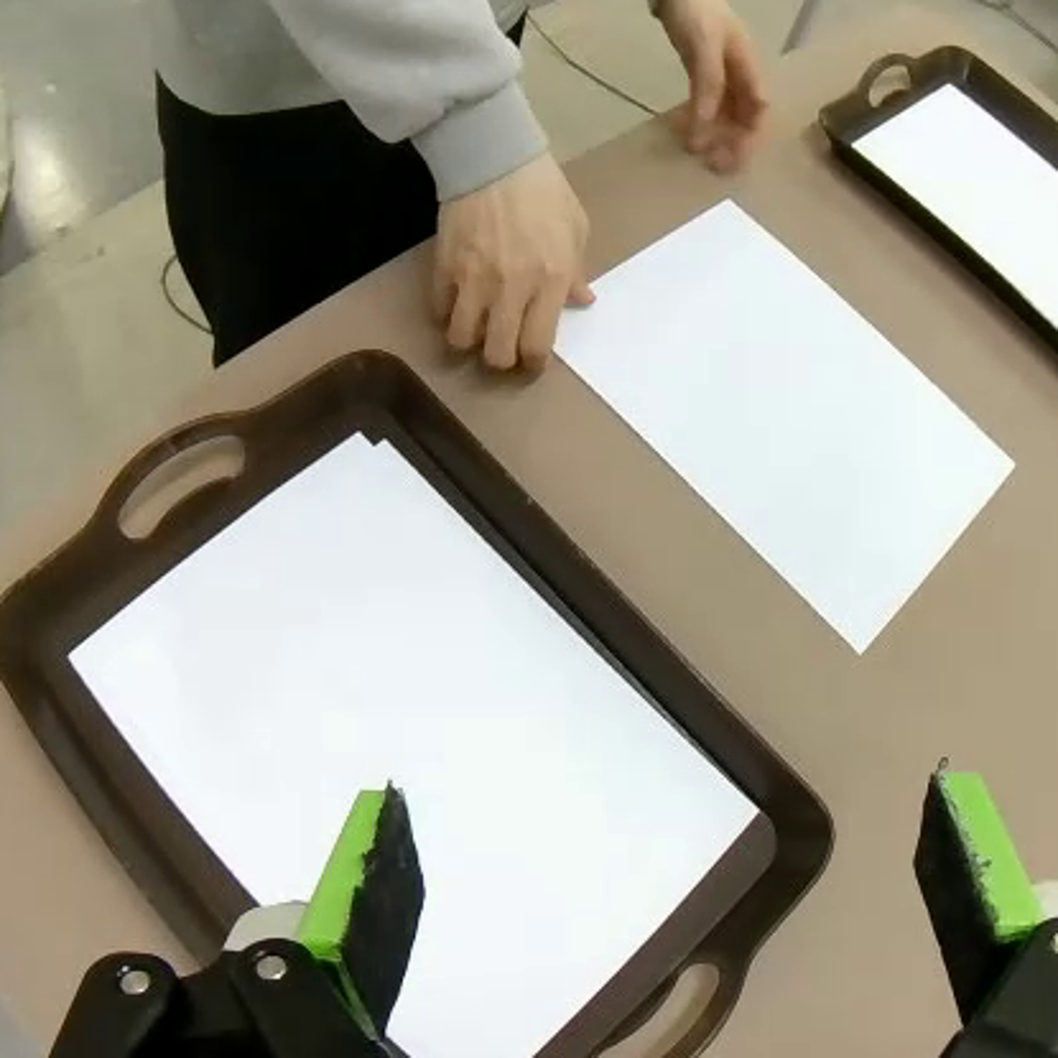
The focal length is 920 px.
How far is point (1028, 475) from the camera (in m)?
0.641
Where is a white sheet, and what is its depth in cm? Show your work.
Location: (776, 398)
Edge pixels: (636, 257), (939, 560)
Size in pixels = sqrt((939 - 636)**2 + (560 - 257)**2) = 429 px
Actual size ~ 29.5 cm
Distance = focal length * actual size / size in pixels = 920 * 29.5 / 429 = 63.3 cm
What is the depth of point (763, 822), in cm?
47.7
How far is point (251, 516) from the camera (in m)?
0.480
